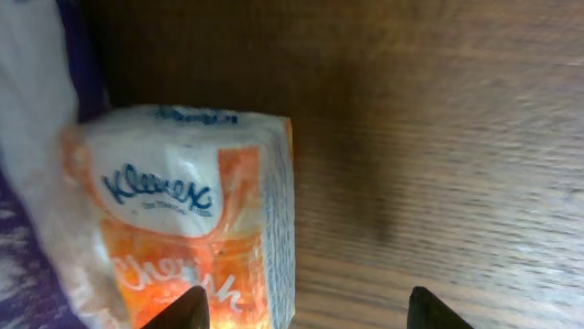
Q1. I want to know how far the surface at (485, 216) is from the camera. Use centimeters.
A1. Along the camera's viewing axis, the surface at (485, 216) is 9.1 cm out.

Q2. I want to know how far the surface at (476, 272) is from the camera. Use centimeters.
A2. The depth at the surface at (476, 272) is 9.9 cm.

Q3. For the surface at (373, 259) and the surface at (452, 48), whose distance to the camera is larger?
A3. Comparing how far the surface at (373, 259) and the surface at (452, 48) are from the camera, the farther is the surface at (373, 259).

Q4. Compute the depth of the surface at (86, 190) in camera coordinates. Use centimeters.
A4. The depth of the surface at (86, 190) is 9.1 cm.

